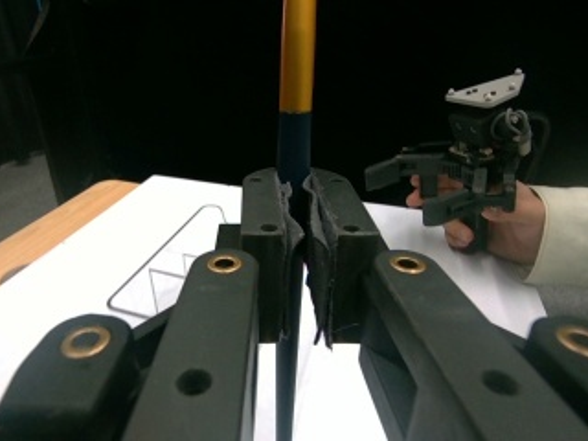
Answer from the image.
What distance separates the point at (6, 21) from the point at (21, 43)? Answer in metres. Number only. 0.122
The point at (361, 412) and the point at (434, 177): which one is nearer to the camera? point at (361, 412)
Not the pixel distance, the real one: how far is the point at (30, 157) from the point at (361, 412)? Answer in metres. Number only. 2.675
Could you estimate how far the point at (6, 21) is from the camera? Answer in metres. Number only. 1.943
Which sits further from the lens, the point at (339, 212) or the point at (465, 160)? point at (465, 160)
